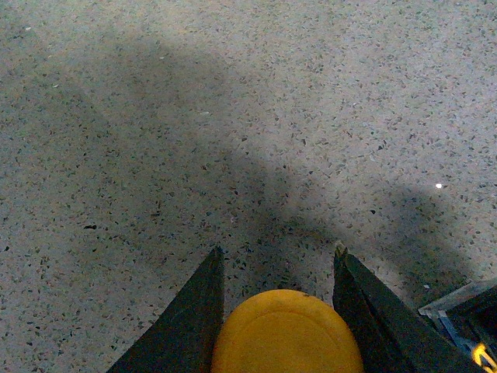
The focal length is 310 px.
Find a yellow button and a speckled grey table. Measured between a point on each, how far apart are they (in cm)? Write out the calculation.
Yellow button: at (285, 335), depth ≈ 7.4 cm
Speckled grey table: at (234, 116), depth ≈ 18.8 cm
Offset in the image plane ≈ 8.1 cm
Depth offset = 18.8 - 7.4 = 11.4 cm
Total distance = sqrt(offset in the image plane^2 + depth offset^2) = sqrt(8.1^2 + 11.4^2) = 14.0 cm
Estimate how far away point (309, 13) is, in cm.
22.2
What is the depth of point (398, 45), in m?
0.205
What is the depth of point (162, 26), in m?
0.224
